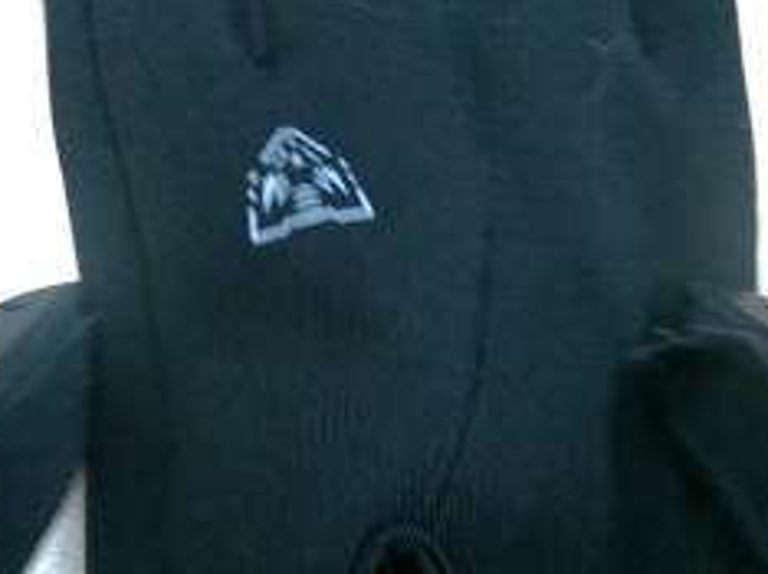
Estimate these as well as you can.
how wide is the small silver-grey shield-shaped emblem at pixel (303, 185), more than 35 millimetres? nope
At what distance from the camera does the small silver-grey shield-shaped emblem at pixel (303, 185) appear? It's roughly 9.9 centimetres from the lens.
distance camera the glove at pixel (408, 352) Depth: 9.4 centimetres.
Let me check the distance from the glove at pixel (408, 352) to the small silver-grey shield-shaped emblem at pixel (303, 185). It's about 2.8 centimetres.
